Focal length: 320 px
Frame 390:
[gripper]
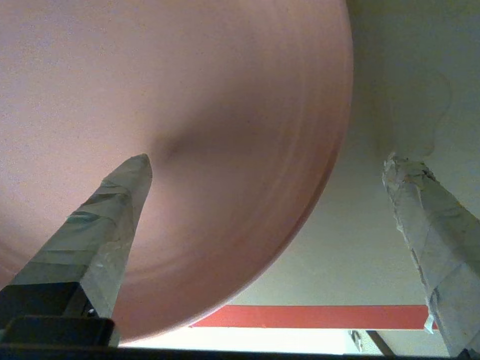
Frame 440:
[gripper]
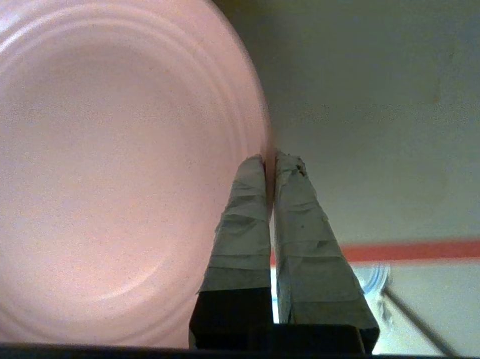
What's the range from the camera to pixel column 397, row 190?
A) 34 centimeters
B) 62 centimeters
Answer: A
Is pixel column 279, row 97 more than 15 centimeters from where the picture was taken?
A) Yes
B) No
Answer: A
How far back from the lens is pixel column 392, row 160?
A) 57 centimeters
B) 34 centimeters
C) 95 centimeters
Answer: B
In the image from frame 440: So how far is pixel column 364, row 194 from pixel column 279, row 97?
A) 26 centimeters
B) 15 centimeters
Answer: B
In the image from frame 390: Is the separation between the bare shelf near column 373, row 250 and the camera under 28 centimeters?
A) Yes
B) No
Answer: A
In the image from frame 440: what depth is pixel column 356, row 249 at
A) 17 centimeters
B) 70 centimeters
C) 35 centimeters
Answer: C
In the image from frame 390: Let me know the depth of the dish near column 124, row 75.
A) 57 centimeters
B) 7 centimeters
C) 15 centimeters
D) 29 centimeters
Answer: C
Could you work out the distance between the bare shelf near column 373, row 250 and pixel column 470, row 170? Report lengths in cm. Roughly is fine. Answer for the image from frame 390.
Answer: 5 centimeters
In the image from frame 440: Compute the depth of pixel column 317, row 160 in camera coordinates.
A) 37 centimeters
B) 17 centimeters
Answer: A
